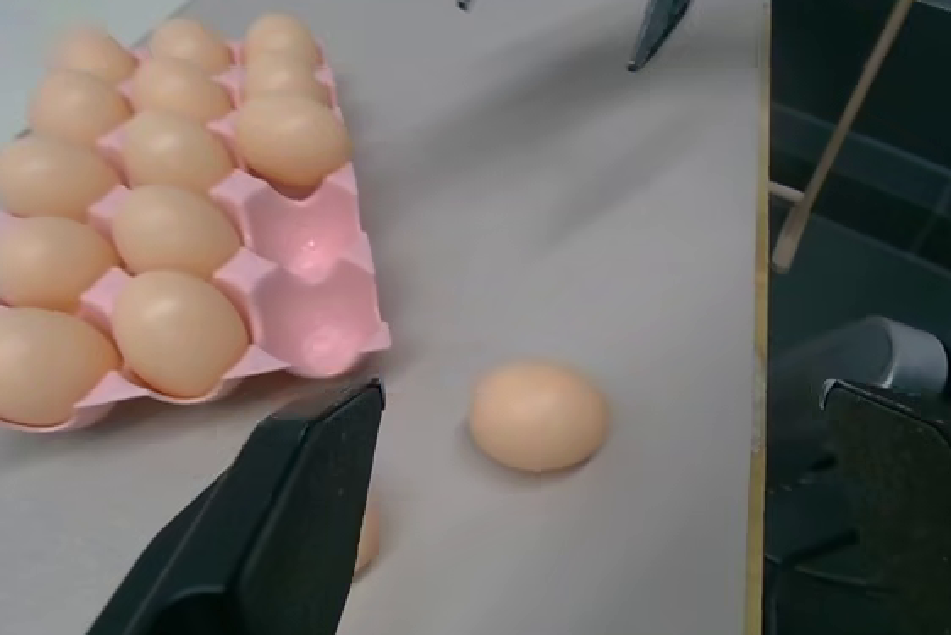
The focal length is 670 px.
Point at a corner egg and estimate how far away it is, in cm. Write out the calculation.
Location: (178, 331)
Endpoints: (126, 285), (222, 374)
Span in pixels = √((222 - 126)² + (374 - 285)²) = 131 px
True span ≈ 4.3 cm
Distance from the camera = focal length · true span / span in pixels = 670 · 4.3 / 131 = 22.0 cm
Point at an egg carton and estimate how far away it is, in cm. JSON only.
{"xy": [298, 280], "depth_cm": 25.4}
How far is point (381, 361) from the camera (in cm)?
25.9
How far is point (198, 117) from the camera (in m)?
0.289
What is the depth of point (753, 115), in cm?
39.5
